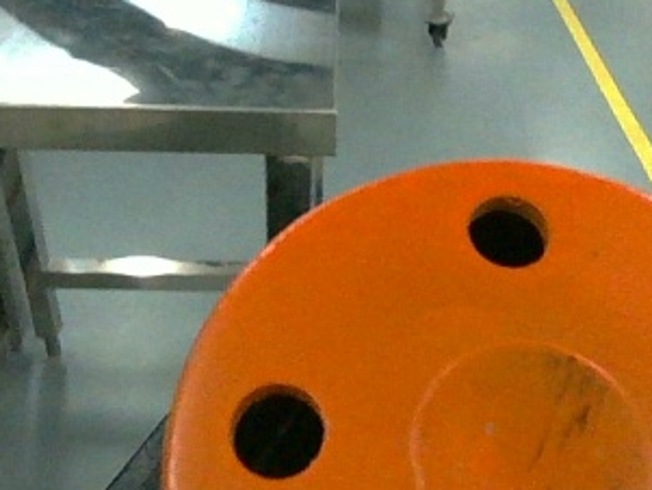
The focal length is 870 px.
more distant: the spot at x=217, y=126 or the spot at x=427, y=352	the spot at x=217, y=126
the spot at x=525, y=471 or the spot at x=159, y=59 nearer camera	the spot at x=525, y=471
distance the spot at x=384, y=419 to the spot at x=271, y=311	0.014 metres
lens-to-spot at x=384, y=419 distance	0.075 metres
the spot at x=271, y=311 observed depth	0.079 metres
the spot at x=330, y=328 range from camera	0.078 metres
